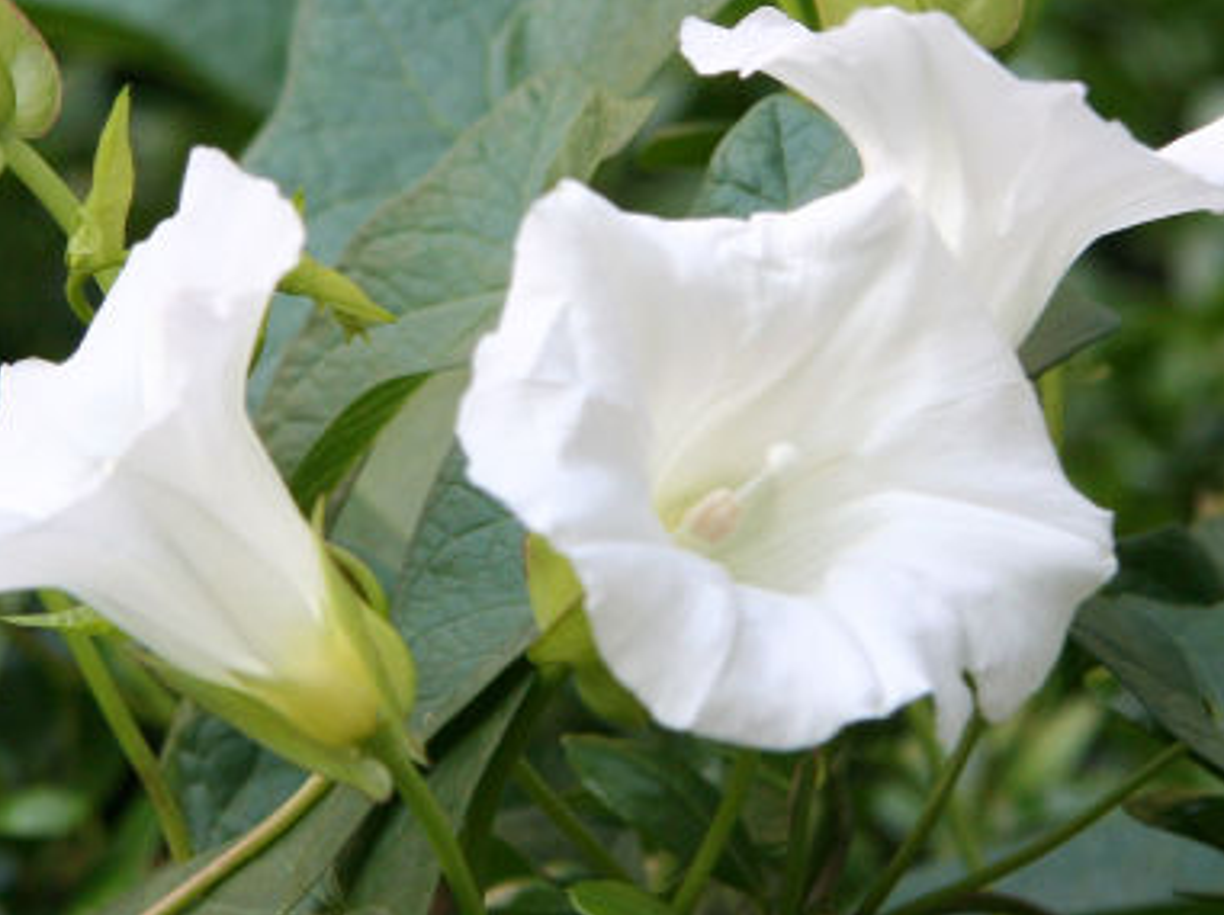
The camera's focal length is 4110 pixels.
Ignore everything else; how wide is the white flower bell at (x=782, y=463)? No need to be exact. About 5 centimeters.
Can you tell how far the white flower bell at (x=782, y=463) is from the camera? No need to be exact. About 33 centimeters.
